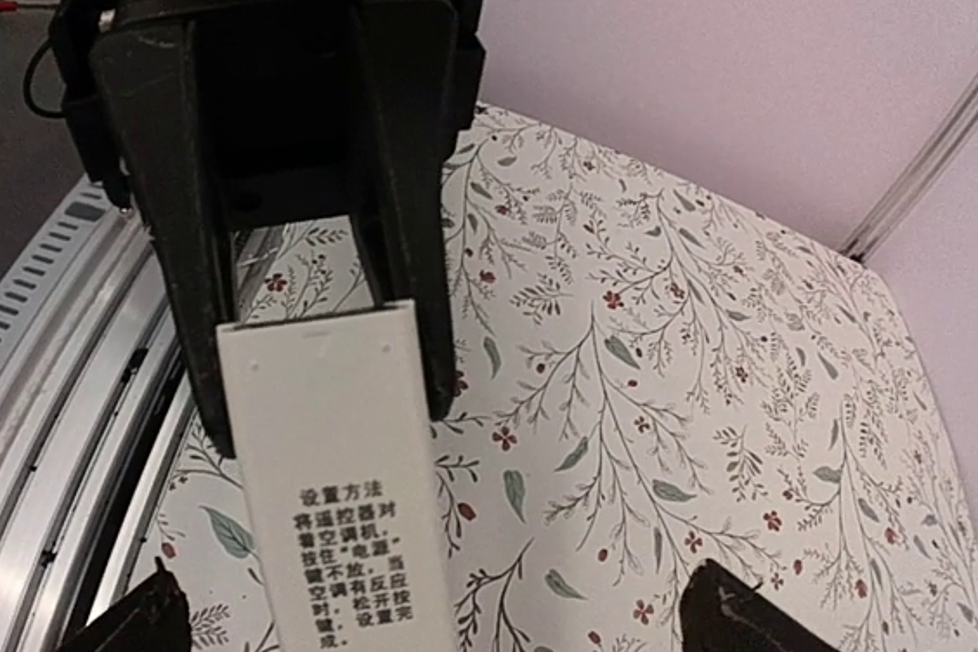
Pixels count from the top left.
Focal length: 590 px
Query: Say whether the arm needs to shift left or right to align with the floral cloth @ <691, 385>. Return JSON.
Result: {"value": "right"}
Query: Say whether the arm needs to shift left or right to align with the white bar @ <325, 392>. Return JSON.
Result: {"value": "left"}
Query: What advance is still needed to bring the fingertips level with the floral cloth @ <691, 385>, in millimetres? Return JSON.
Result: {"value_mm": 279}
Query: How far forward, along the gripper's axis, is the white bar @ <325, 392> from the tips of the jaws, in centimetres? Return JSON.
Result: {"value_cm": 0.5}
